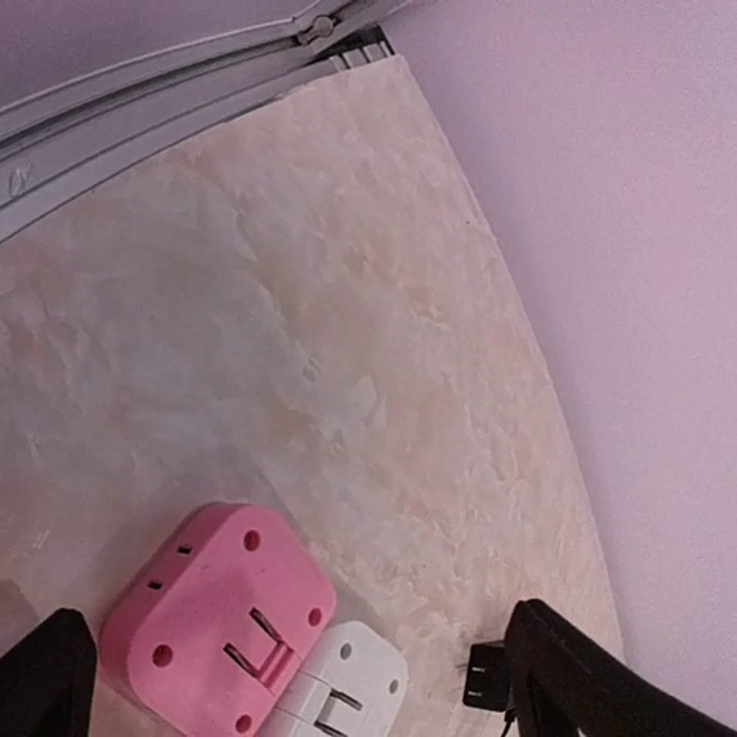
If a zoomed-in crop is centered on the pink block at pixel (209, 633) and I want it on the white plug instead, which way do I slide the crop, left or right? right
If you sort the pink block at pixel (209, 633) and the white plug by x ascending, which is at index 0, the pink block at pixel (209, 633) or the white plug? the pink block
